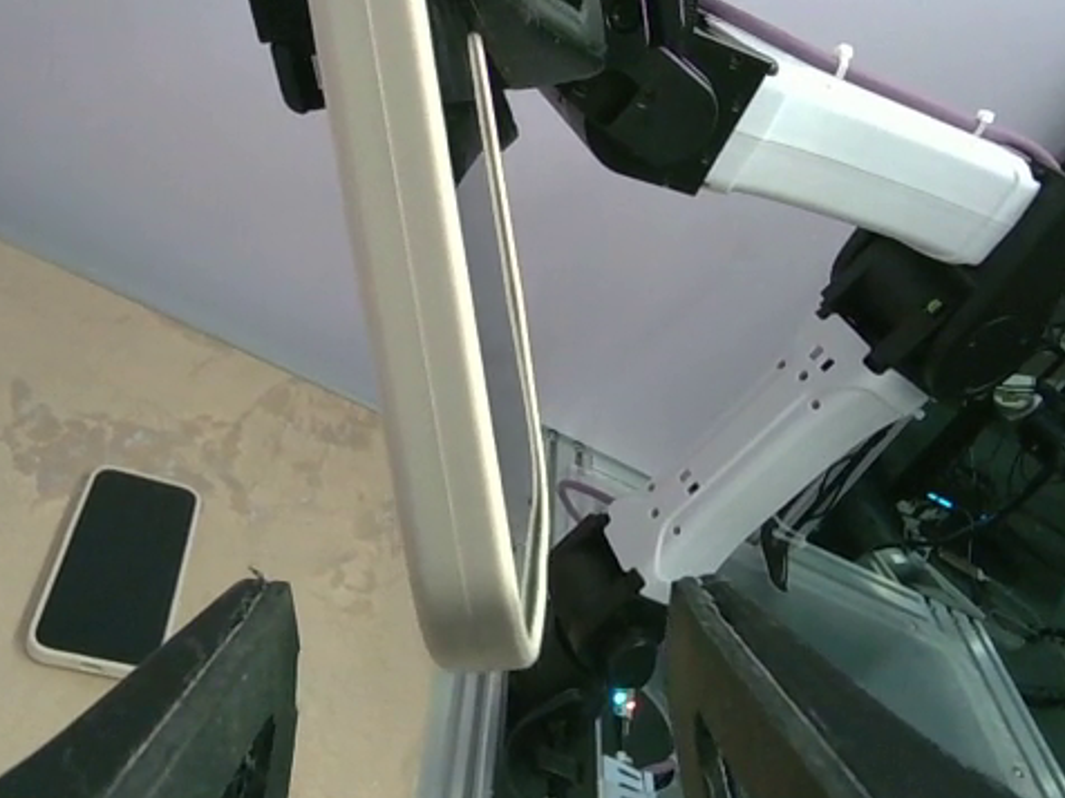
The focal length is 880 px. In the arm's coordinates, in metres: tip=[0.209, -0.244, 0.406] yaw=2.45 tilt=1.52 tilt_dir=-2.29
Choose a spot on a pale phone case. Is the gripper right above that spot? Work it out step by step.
Pale phone case: pixel (468, 457)
Where the gripper would land: (480, 624)
Offset right in the image: about -0.008 m
Offset up in the image: about 0.008 m
Image right, in the arm's axes = (cos(yaw), sin(yaw)) = (cos(2.45), sin(2.45)) = (-0.770, 0.638)
Image up, in the arm's axes = (-sin(yaw), cos(yaw)) = (-0.638, -0.770)
Move = offset right * image right + offset up * image up = -0.008 * (-0.770, 0.638) + 0.008 * (-0.638, -0.770) = (0.001, -0.011) m
Target = tip + move = (0.209, -0.244) + (0.001, -0.011) = (0.210, -0.255) m
Distance to move = sqrt(0.001^2 + (-0.011)^2) = 0.011 m
Lined up (within 0.02 m)? 0.011 < 0.02, so yes
